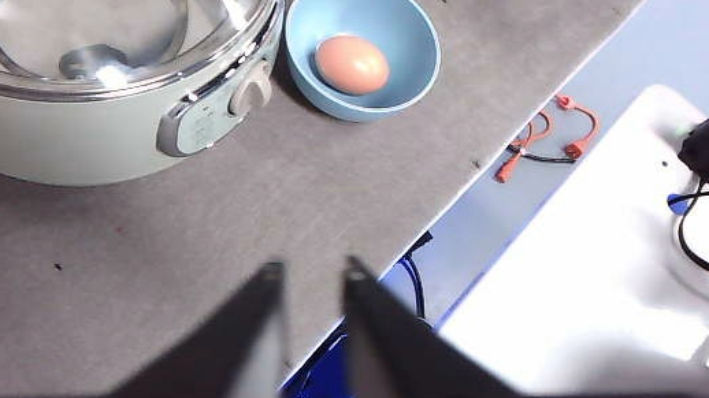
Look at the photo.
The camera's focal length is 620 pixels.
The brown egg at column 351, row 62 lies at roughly 46.3 cm from the camera.
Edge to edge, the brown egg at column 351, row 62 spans 5.8 cm.
